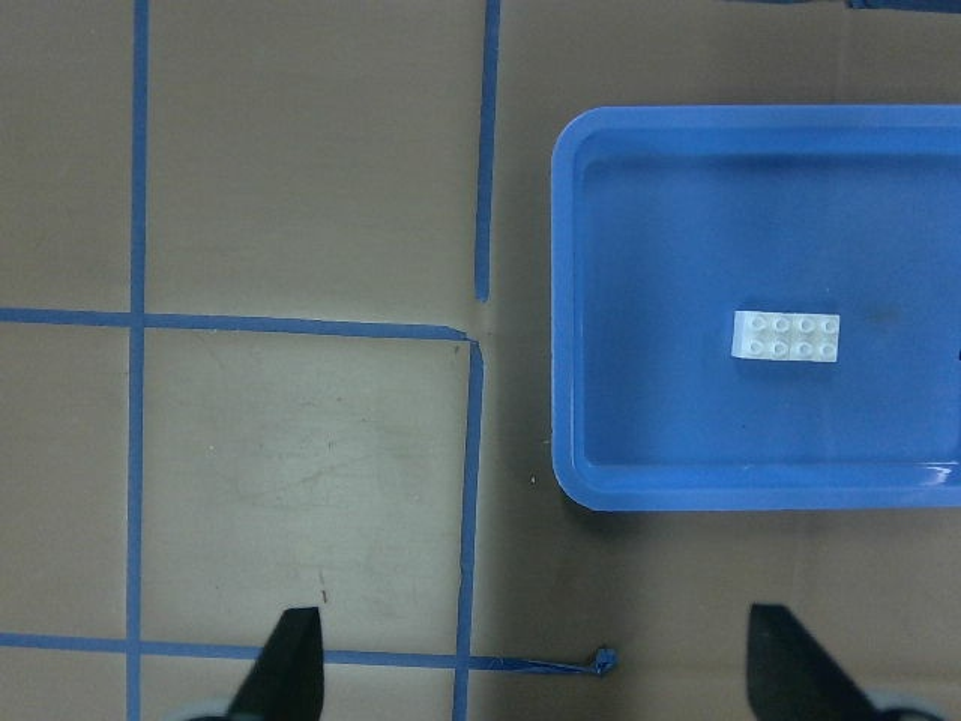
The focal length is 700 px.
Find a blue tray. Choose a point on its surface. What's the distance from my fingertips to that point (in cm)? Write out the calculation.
Where the fingertips would meet: pixel (538, 613), depth ≈ 16.0 cm
Blue tray: pixel (695, 217), depth ≈ 48.5 cm
Forward = object depth − fingertip depth = 48.5 − 16.0 = 32.5 cm
Right of the fingertips ≈ 13.5 cm
Down from the fingertips ≈ -15.9 cm
Distance = √(forward² + right² + down²) = √(32.5² + 13.5² + (-15.9)²) = 38.6 cm
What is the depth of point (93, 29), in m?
0.477
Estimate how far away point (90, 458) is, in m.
0.498
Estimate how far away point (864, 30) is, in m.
0.476
